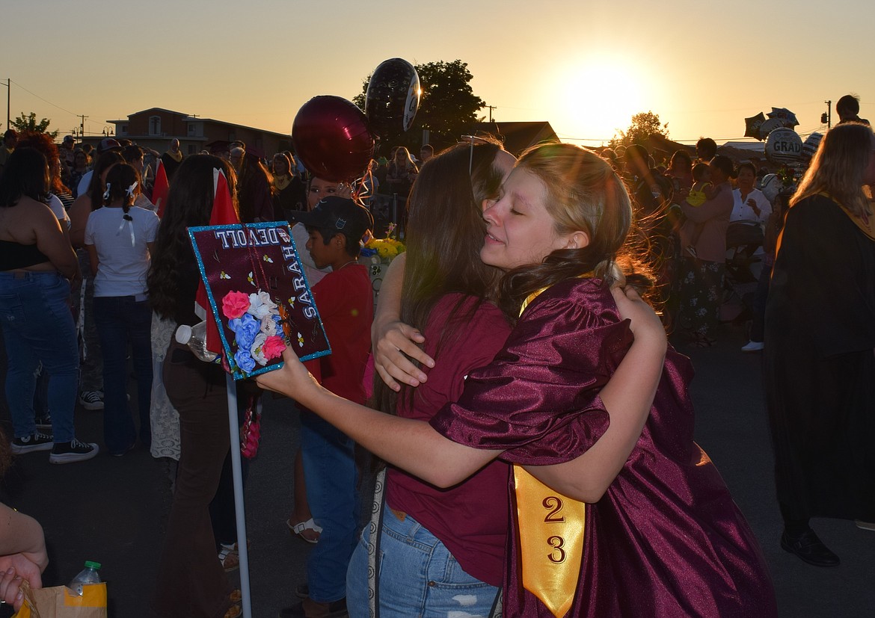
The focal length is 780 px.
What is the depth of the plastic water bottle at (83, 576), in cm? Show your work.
Edge pixels: (99, 563), (76, 594)
True size ≈ 9.1 cm
Apparent size = √((99 − 76)² + (594 − 563)²) = 39 px
Depth = focal length × true size ÷ apparent size = 780 × 9.1 ÷ 39 = 182.0 cm
